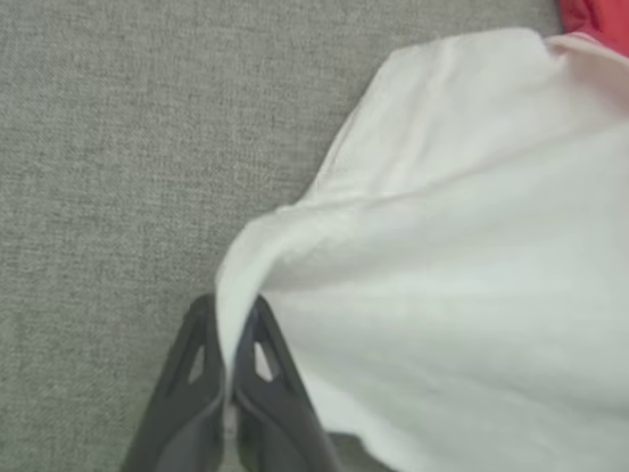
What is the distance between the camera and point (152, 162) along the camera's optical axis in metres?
0.138

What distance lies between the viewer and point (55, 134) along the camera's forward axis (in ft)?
0.437

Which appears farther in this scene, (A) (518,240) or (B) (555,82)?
(B) (555,82)

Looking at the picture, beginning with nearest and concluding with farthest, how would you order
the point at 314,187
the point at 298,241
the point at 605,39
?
1. the point at 298,241
2. the point at 314,187
3. the point at 605,39

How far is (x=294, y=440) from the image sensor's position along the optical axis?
2.84 inches

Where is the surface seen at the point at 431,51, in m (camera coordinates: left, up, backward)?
(-0.032, 0.052, -0.169)

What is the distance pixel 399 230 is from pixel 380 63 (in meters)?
0.060

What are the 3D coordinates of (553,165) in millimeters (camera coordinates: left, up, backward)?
(-59, 17, -155)

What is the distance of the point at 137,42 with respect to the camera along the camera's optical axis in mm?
150

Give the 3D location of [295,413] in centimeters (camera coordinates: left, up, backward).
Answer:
(0.3, -2.5, -7.7)

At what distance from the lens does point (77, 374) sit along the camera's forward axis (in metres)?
0.116

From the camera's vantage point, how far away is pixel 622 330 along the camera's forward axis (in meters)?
0.140

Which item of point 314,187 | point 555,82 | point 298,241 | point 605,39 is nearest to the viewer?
point 298,241

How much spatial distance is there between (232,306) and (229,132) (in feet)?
0.216

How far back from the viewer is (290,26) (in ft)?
0.543

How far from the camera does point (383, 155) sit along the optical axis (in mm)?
150

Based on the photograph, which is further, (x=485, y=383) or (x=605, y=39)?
(x=605, y=39)

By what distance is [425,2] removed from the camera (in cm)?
18.3

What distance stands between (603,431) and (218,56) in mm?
135

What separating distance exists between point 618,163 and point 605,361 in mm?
54

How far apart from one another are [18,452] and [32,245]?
47 mm

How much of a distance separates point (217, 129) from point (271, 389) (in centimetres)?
8.5

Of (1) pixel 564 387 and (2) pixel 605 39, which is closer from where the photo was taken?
(1) pixel 564 387
